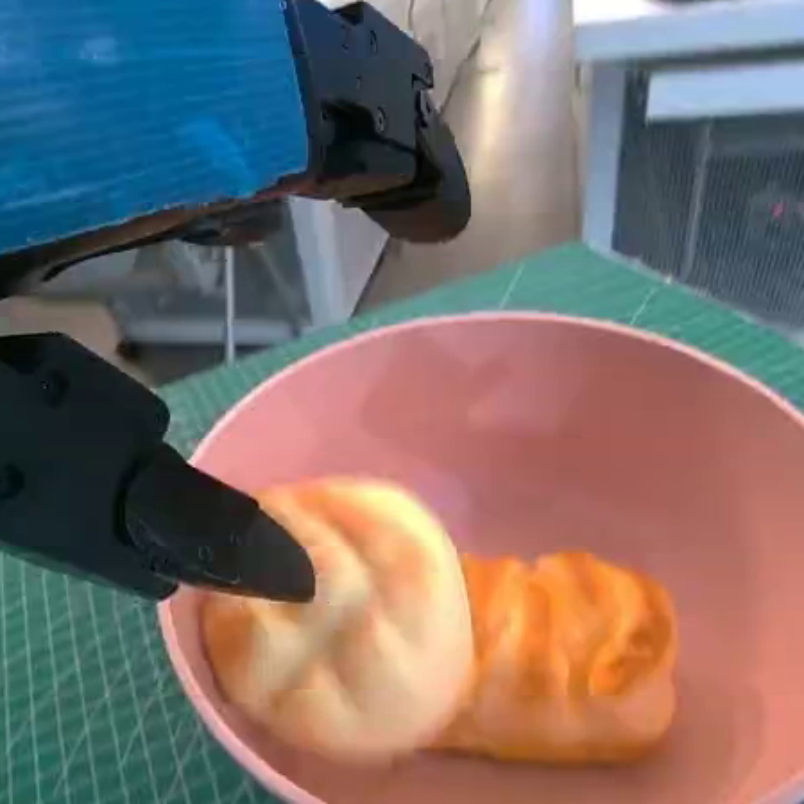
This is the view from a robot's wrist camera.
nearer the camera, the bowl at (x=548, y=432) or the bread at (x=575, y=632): bread
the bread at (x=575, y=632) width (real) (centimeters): 5.2
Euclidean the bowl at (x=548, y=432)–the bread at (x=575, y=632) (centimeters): 10.4
